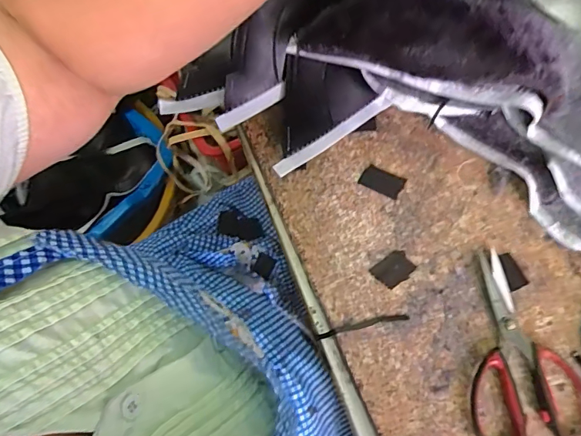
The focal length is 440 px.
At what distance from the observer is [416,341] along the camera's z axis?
1.389ft

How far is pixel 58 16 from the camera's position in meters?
0.25

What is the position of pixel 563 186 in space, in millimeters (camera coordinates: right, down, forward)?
(280, -33, 446)

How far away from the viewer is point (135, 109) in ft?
3.03

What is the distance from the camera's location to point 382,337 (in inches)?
16.65

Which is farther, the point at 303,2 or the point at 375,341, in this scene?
the point at 303,2

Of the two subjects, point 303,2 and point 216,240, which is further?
point 216,240

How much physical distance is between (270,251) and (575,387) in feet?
1.15

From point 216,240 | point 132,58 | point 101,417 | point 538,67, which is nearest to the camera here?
point 101,417

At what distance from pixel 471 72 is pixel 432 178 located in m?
0.12

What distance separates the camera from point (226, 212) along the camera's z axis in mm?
571

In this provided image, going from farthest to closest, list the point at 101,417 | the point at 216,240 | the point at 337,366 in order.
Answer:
the point at 216,240, the point at 337,366, the point at 101,417

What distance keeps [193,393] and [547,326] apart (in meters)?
0.36

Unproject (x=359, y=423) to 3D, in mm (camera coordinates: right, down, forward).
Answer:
(68, 202, 428)

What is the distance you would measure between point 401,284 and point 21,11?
1.238 feet

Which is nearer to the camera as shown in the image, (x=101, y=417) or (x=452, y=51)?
(x=101, y=417)

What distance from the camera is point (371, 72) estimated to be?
439 mm

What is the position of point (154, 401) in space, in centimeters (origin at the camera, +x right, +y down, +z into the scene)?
(-7.4, 10.1, 23.8)

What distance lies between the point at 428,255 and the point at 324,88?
0.705 ft

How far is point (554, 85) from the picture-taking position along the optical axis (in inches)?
15.17

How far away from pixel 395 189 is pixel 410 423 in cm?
23.0

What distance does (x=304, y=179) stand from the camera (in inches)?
18.51

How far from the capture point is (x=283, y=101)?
0.49 metres
